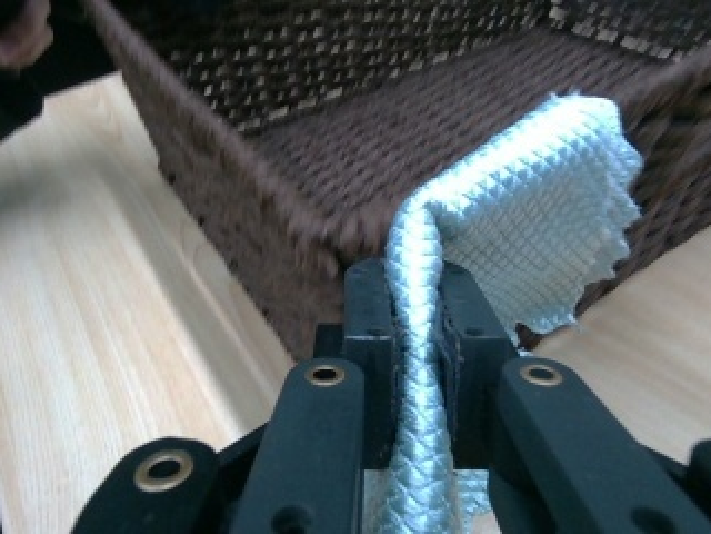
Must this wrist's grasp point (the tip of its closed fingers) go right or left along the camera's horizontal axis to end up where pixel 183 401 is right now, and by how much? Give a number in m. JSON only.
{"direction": "left", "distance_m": 0.088}

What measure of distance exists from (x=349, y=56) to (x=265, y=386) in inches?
10.21

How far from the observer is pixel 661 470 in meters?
0.051

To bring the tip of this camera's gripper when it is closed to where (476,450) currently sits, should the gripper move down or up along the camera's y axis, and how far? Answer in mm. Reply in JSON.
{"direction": "down", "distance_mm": 24}

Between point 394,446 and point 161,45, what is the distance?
296 mm

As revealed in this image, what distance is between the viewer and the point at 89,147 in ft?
1.293

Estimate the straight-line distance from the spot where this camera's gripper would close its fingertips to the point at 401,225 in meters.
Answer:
0.021

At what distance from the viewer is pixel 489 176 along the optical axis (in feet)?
0.328

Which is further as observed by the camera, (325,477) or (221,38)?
(221,38)

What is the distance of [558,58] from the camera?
1.265 ft

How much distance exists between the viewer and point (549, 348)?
218 millimetres

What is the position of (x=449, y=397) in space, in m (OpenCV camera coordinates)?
(0.016, 0.022, 0.080)

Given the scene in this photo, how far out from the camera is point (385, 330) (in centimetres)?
7.8

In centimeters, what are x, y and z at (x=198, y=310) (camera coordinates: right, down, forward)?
(-8.3, 2.3, 25.8)

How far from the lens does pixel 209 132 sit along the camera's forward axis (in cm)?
16.0

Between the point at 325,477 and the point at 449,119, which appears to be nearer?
the point at 325,477

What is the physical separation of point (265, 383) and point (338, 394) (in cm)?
16.5

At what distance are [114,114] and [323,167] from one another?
0.784ft

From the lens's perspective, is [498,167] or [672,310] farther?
[672,310]

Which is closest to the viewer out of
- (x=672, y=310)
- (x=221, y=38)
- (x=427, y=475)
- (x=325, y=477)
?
(x=325, y=477)

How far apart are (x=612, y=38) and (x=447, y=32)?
135mm

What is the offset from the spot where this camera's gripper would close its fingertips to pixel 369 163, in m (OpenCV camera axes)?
(-0.001, -0.073, 0.200)

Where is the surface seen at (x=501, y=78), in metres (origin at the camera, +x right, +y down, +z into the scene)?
(0.113, -0.146, 0.373)

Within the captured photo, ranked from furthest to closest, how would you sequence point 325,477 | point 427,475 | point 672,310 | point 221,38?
1. point 221,38
2. point 672,310
3. point 427,475
4. point 325,477

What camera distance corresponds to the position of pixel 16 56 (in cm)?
27.5

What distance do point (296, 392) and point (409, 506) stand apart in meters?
0.028

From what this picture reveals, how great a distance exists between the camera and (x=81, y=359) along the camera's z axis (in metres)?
0.243
